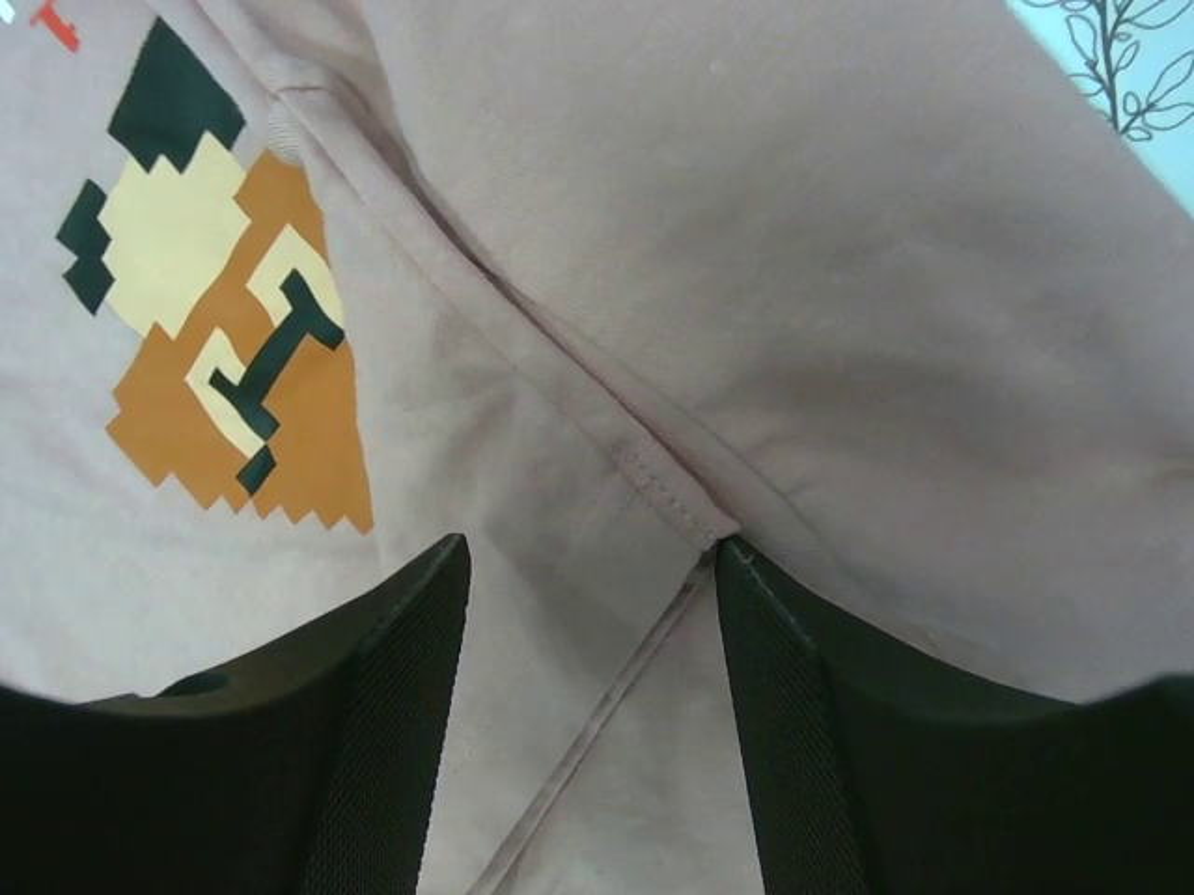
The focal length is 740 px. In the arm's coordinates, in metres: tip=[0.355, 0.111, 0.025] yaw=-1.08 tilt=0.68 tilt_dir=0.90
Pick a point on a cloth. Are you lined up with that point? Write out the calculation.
Cloth: at (607, 288)
Going straight down, the gripper lands at: (603, 535)
Gap right in the picture ≈ 0.001 m
Gap up in the picture ≈ 0.052 m
Picture right, in the arm's axes = (cos(yaw), sin(yaw)) = (cos(-1.08), sin(-1.08)) = (0.471, -0.882)
Picture up, in the arm's axes = (-sin(yaw), cos(yaw)) = (0.882, 0.471)
Move = gap right × picture right + gap up × picture up = 0.001 × (0.471, -0.882) + 0.052 × (0.882, 0.471) = (0.046, 0.024) m
Goal = tip + move = (0.355, 0.111) + (0.046, 0.024) = (0.401, 0.135) m
Length of the move = √(0.046² + 0.024²) = 0.052 m
Lined up (within 0.02 m)? 0.052 ≥ 0.02, so no
